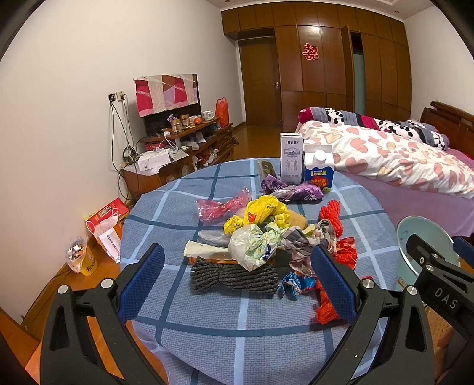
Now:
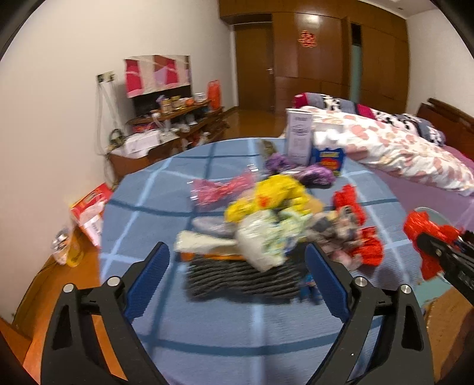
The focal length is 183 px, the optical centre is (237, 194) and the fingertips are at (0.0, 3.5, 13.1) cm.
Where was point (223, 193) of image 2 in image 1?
[224, 211]
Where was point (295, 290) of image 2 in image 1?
[273, 287]
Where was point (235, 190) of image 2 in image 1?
[233, 208]
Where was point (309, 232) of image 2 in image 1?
[284, 241]
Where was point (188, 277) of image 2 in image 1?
[191, 275]
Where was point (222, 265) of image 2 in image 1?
[217, 267]
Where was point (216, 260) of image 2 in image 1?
[213, 263]
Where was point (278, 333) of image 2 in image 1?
[259, 320]
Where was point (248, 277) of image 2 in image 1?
[236, 275]
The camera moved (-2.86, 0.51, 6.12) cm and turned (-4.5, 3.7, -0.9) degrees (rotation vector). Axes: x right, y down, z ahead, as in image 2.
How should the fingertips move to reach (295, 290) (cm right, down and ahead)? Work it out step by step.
Match in image 1: (273, 287)
Lens distortion: too large to triangulate
Depth by eye ≈ 16.6 cm
Right of the camera ≈ 6.1 cm
Down from the camera ≈ 10.1 cm
From the fingertips = (right, down, depth) − fingertips = (6.1, 10.1, 16.6) − (0.0, 3.5, 13.1) = (6.1, 6.6, 3.5) cm
Is that point where the fingertips would close? no
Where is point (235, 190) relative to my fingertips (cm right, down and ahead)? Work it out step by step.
Match in image 1: (233, 208)
Lens distortion: small
With the camera's turn undone = (233, 208) rotated by (4.5, -3.7, 0.9) degrees = (221, 193)
Parallax in x = 221 − 235 = -14 px
Pixels from centre = 221 − 237 = -16 px
Depth = (focal length × move right − pixels from centre × move ahead) ÷ parallax = (183 × (-2.86) − (-16) × 6.12) ÷ (-14) = (-523.38 − (-97.92)) ÷ (-14) = -425.46 ÷ (-14) = 30.4 cm
Right of the camera = (x − centre x) × depth ÷ focal length = (235 − 237) × 30.4 ÷ 183 = -0.3 cm
Down from the camera = (y − centre y) × depth ÷ focal length = (190 − 194) × 30.4 ÷ 183 = -0.7 cm
From the fingertips = (right, down, depth) − fingertips = (-0.3, -0.7, 30.4) − (0.0, 3.5, 13.1) = (-0.3, -4.2, 17.3) cm
Is that point where the fingertips would close? no
